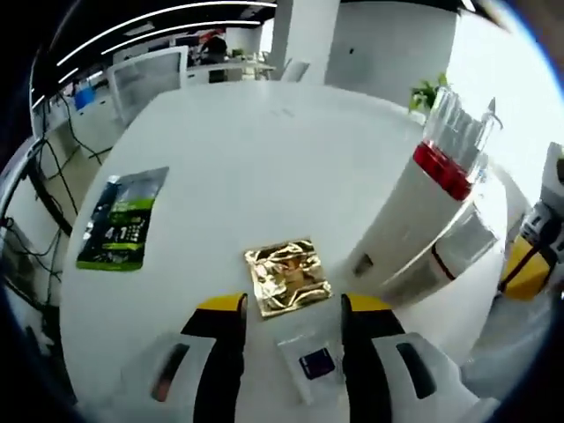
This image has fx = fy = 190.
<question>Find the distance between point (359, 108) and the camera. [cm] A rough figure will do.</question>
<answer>63</answer>
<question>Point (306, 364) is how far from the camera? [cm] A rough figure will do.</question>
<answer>10</answer>
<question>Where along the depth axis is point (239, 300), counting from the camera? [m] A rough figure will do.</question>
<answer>0.09</answer>
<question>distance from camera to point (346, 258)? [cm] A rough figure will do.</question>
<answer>17</answer>
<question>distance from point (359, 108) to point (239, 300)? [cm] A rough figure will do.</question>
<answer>78</answer>
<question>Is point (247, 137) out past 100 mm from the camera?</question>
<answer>yes</answer>
